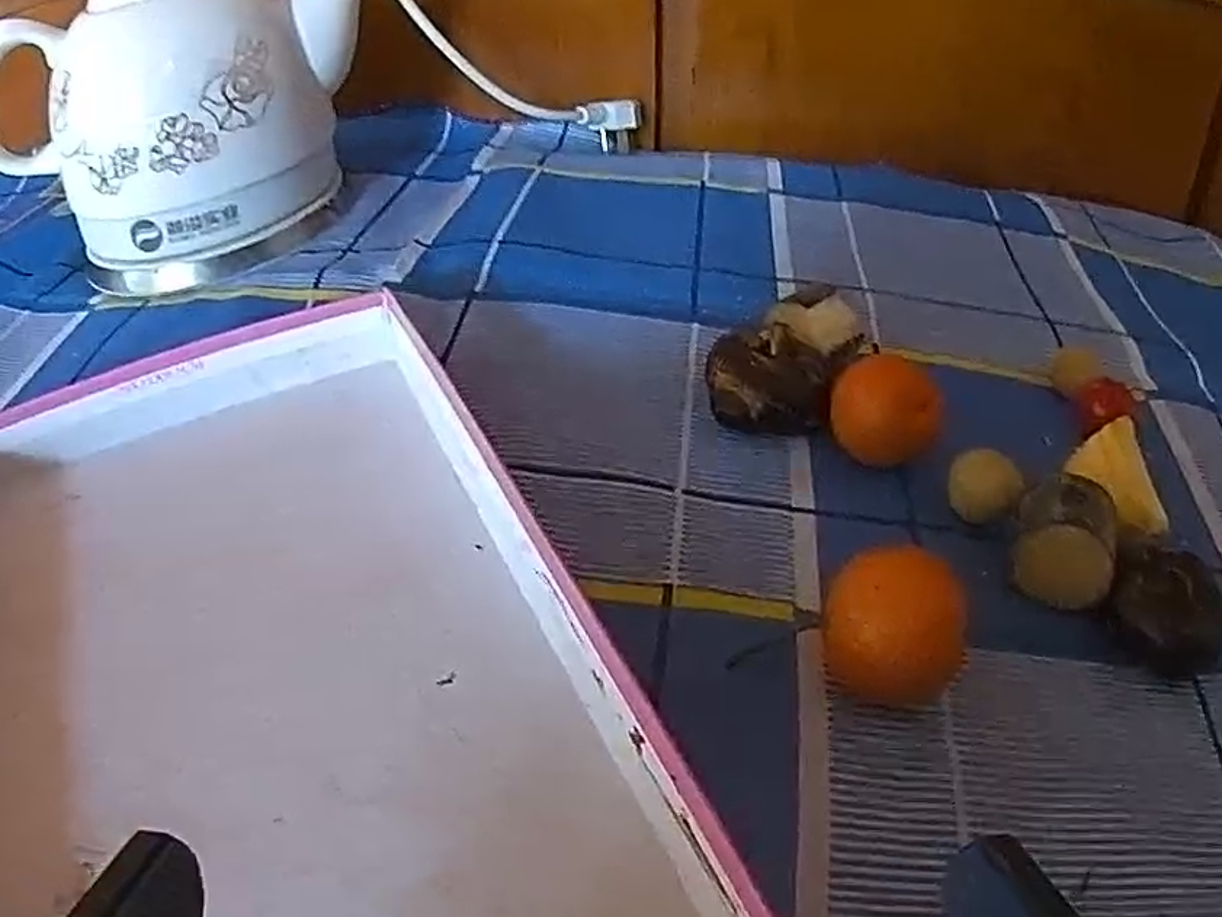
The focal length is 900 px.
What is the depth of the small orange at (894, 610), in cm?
22.9
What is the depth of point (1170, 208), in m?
0.491
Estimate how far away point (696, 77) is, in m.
0.497
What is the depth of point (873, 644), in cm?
21.0
